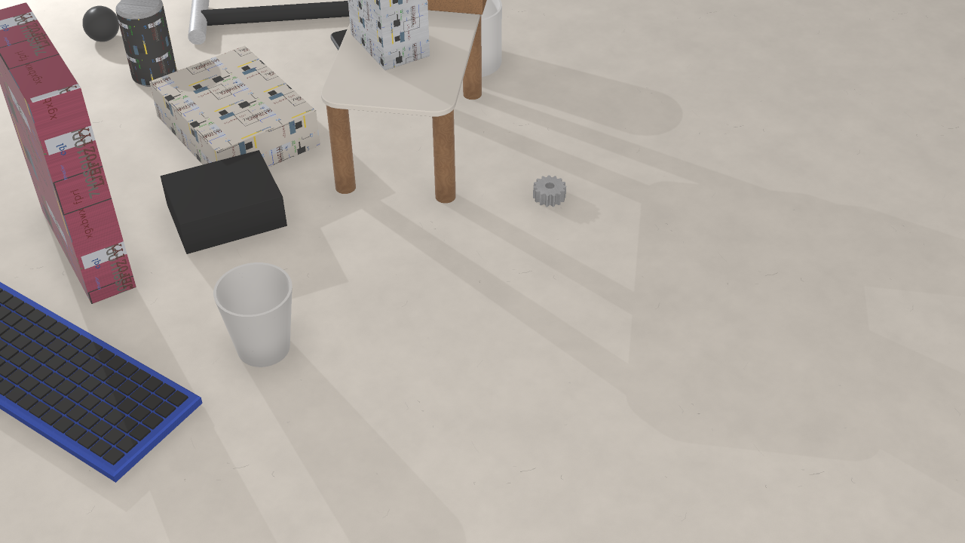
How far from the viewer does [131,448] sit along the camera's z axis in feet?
4.200

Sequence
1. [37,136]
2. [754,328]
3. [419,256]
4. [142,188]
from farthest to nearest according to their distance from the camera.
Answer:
[142,188], [419,256], [754,328], [37,136]

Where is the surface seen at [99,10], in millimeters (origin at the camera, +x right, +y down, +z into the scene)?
(-581, -396, 1842)

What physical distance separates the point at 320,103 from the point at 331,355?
1.636 ft

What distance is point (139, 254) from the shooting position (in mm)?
1523

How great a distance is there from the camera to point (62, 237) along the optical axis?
146.6cm

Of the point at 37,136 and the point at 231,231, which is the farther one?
the point at 231,231

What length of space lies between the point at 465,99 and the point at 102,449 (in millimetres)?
754

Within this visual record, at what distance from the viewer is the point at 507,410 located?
1336mm

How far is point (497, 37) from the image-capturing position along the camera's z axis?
5.832ft

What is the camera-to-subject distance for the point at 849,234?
154.6cm

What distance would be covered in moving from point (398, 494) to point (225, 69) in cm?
74.3

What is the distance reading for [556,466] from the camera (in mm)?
1280

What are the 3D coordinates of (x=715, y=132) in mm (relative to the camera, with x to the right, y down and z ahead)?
(328, -195, 1703)

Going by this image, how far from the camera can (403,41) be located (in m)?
1.525

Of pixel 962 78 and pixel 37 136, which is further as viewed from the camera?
pixel 962 78

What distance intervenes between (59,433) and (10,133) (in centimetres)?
59.1
